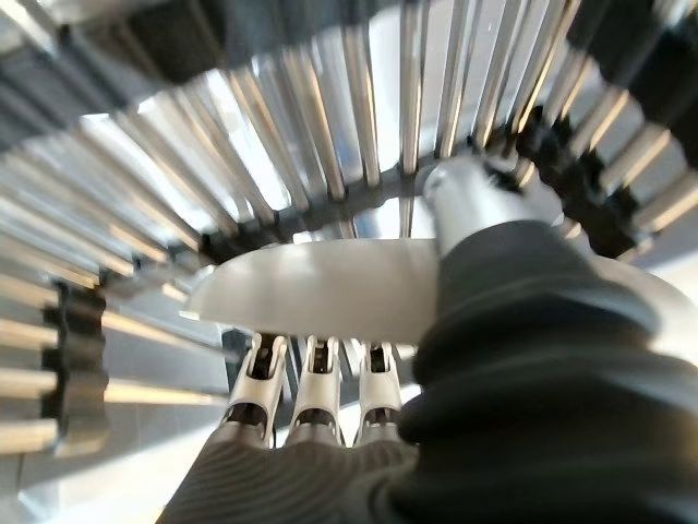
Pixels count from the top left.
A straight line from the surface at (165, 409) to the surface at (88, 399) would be 15.4 cm long.
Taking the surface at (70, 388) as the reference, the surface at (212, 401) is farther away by 13.6 cm.
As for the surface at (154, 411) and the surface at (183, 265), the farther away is the surface at (154, 411).
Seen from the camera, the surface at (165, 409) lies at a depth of 24.7 cm.
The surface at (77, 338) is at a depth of 11.8 cm.
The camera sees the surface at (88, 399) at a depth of 11.3 cm.
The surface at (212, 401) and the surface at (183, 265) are 14.6 cm apart.
